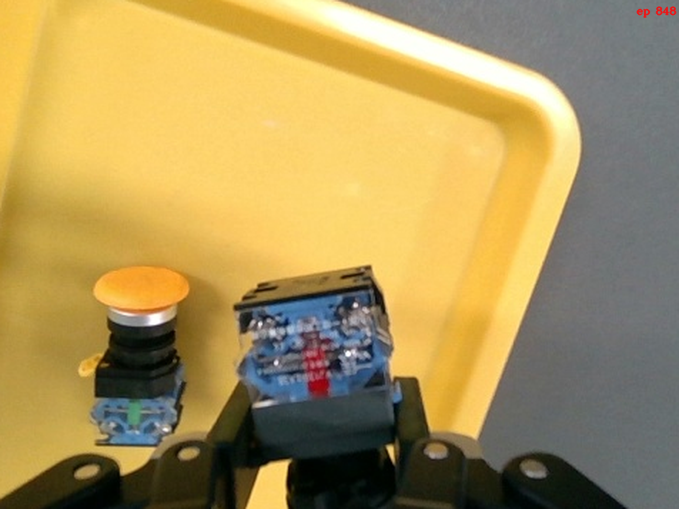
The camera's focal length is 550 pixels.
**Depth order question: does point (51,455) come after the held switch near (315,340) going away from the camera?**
Yep

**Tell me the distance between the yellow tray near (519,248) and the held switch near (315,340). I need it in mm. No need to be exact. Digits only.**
146

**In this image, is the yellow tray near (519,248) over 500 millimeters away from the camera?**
Nope

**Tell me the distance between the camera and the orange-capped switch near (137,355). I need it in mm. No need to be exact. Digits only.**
242

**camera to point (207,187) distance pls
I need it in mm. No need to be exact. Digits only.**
256

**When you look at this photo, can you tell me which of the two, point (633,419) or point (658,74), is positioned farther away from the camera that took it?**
point (633,419)

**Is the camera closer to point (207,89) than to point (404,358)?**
Yep

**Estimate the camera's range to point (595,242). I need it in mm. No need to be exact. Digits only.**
287

